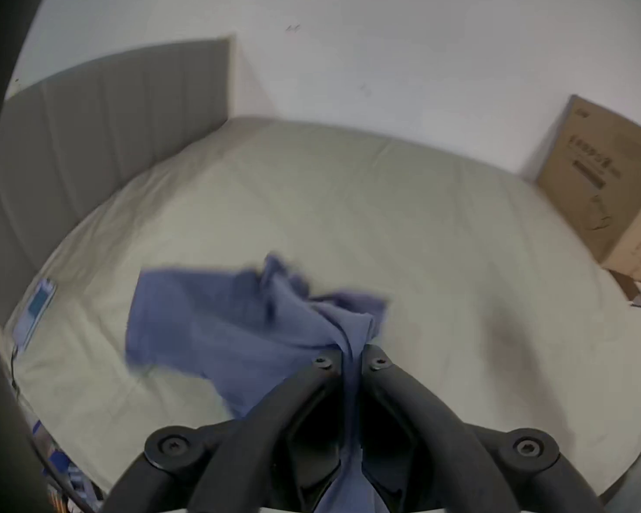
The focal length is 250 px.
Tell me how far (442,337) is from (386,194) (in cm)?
36.3

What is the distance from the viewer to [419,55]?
667 mm

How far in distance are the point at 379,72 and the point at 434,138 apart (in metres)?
0.36

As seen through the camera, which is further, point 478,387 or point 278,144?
point 278,144

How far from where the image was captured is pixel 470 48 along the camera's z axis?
58.2cm

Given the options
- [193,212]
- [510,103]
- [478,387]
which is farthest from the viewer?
[510,103]

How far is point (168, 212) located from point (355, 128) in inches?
31.28

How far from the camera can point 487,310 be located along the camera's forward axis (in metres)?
0.34

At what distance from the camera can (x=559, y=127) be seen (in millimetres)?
643

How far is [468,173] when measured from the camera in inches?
28.78

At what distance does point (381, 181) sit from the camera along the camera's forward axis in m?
0.60

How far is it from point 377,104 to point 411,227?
66.6 centimetres

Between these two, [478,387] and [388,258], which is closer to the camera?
[478,387]

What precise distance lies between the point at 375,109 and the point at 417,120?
0.595 feet

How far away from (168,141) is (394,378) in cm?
86.0

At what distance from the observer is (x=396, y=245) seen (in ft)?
1.42

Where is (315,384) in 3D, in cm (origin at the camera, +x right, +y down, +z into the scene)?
(-0.3, 4.5, 8.0)

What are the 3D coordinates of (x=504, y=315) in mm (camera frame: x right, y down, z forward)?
(308, 107, 333)

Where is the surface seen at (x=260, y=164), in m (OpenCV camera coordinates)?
(-0.163, -0.239, 0.615)

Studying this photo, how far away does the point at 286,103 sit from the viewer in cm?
91.7

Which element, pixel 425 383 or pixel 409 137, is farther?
pixel 409 137

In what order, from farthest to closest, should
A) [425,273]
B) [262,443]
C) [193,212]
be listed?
[193,212] > [425,273] > [262,443]

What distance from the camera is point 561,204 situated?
26.19 inches
